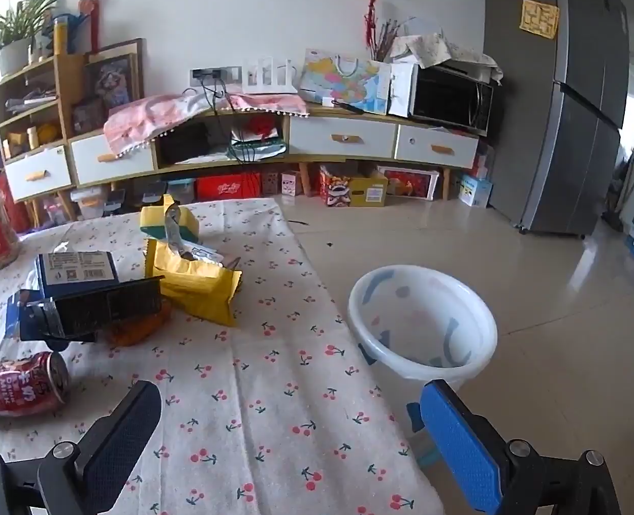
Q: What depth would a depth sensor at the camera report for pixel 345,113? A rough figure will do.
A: 48 inches
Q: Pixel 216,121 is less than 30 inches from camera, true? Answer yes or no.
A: no
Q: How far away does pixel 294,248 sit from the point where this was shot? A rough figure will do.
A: 17 inches
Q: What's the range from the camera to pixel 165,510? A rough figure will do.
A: 5 inches
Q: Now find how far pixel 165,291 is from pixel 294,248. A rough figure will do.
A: 7 inches
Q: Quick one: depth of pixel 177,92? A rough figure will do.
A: 47 inches
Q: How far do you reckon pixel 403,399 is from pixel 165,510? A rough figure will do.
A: 10 inches
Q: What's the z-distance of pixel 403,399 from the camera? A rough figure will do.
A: 12 inches
